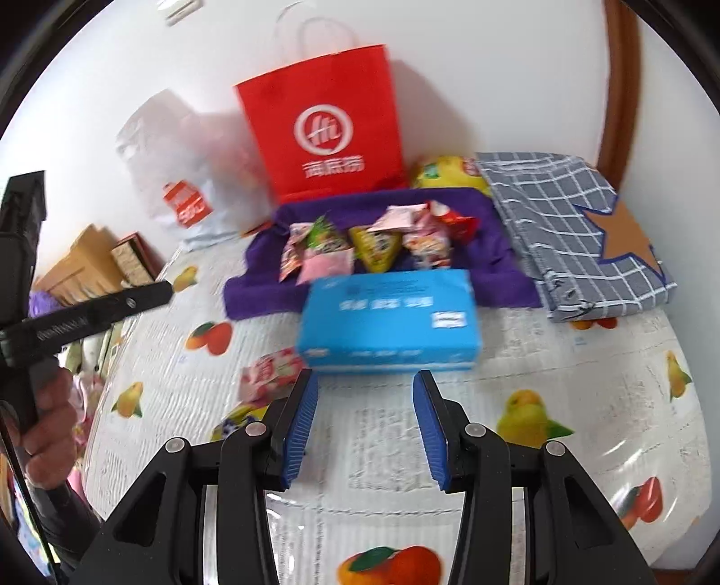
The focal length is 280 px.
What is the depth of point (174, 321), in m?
0.37
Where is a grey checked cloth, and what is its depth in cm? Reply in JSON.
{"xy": [538, 190], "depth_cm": 36.7}
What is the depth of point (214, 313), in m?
0.36
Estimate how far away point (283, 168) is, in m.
0.41
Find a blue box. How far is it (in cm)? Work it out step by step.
Position in the image: (391, 321)
Edges: (300, 326), (477, 318)
Span in pixels = √((477 - 300)² + (326 - 318)²) = 177 px
Physical span ≈ 15.2 cm
Depth = focal length · physical span / span in pixels = 280 · 15.2 / 177 = 24.0 cm
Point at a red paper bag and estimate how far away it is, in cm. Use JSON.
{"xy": [323, 120], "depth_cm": 33.8}
